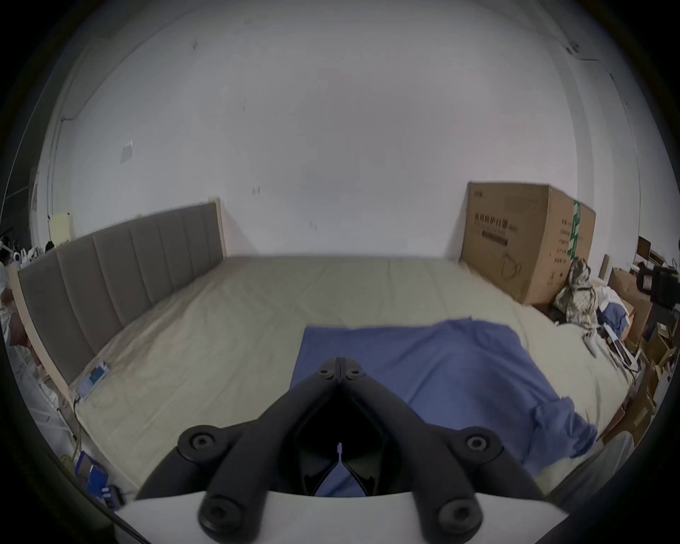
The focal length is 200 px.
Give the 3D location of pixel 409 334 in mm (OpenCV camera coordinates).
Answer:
(184, 163, 496)

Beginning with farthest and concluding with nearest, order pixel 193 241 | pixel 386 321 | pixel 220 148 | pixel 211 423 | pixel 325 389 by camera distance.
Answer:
1. pixel 220 148
2. pixel 193 241
3. pixel 386 321
4. pixel 211 423
5. pixel 325 389

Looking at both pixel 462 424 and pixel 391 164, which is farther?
pixel 391 164

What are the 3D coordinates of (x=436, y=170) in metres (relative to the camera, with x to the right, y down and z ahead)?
(0.546, -0.578, 0.962)

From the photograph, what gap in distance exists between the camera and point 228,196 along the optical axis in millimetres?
1051

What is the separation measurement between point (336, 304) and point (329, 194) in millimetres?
666

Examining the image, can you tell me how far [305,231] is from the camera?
1.129m

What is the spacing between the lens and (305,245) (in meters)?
1.161

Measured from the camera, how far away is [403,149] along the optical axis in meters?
0.930

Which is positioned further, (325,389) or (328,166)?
(328,166)

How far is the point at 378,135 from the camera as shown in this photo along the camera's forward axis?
90.7 cm

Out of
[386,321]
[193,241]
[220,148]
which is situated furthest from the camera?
[220,148]

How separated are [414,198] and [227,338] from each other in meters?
1.089

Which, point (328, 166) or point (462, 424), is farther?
point (328, 166)

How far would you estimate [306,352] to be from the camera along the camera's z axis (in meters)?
0.438

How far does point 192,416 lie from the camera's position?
238 millimetres

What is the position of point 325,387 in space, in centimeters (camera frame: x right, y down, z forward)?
(-0.7, 5.1, 7.9)

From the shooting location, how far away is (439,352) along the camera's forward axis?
1.384 feet

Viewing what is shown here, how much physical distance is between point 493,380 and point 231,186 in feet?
4.734

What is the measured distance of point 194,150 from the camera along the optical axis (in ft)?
3.037

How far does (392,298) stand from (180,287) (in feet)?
3.000

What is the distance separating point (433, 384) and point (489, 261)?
2.664ft

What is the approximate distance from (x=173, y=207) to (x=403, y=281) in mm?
1564
